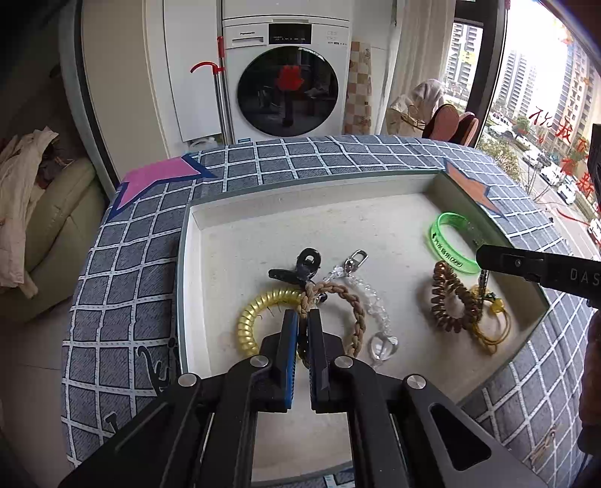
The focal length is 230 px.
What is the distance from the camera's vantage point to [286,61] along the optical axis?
768 mm

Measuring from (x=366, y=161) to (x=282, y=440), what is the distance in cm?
32.6

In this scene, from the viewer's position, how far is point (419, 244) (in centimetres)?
20.1

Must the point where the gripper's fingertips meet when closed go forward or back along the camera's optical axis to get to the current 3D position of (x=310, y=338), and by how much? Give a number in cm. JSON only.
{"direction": "back", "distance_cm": 3.6}

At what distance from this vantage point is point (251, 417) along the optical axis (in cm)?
5.6

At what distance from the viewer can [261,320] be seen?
0.497 feet

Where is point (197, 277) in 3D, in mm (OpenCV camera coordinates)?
(-82, 17, 168)

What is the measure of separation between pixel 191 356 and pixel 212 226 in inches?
4.99

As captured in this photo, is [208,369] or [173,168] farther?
[173,168]

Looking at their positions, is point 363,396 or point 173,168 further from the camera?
point 173,168

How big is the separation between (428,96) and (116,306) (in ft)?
3.583

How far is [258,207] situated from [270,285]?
0.078m

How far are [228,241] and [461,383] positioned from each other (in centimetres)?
22.4

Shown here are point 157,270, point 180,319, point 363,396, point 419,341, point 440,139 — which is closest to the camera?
point 363,396

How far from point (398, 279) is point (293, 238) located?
95mm

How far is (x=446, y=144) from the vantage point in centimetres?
37.9

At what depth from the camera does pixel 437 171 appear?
0.237 m

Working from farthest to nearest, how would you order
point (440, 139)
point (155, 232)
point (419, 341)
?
point (440, 139)
point (155, 232)
point (419, 341)

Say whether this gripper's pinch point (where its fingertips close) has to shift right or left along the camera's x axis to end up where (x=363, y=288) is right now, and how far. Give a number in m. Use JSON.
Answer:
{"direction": "right", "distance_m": 0.045}

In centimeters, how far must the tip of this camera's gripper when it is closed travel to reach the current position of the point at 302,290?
3.2

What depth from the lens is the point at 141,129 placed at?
598 mm

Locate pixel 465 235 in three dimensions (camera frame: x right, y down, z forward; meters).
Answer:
(0.181, -0.024, 0.213)

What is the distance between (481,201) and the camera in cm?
26.6

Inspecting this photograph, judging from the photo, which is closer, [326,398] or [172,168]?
[326,398]

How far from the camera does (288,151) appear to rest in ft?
1.009

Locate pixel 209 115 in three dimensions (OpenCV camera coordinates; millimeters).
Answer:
(-455, -683, 904)

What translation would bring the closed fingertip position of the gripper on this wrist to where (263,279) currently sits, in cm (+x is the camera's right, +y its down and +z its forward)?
(-3.0, -1.8, 4.3)
